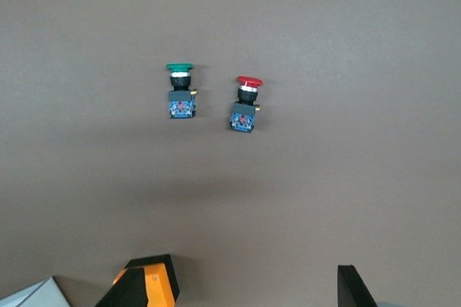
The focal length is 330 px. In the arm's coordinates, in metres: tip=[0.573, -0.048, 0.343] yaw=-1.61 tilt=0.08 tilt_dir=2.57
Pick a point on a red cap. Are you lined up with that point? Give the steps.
Red cap: at (247, 81)
Where the gripper would land: (263, 149)
Error right in the picture ~ -0.021 m
Error up in the picture ~ 0.104 m
Picture right, in the arm's axes = (cos(yaw), sin(yaw)) = (cos(-1.61), sin(-1.61)) = (-0.039, -0.999)
Picture up, in the arm's axes = (-sin(yaw), cos(yaw)) = (0.999, -0.039)
Move = error right * picture right + error up * picture up = -0.021 * (-0.039, -0.999) + 0.104 * (0.999, -0.039) = (0.105, 0.017) m
New position = tip + move = (0.573, -0.048) + (0.105, 0.017) = (0.678, -0.031) m
Length of the move = sqrt(0.105**2 + 0.017**2) = 0.106 m
Lined up (within 0.02 m)? 0.106 >= 0.02, so no
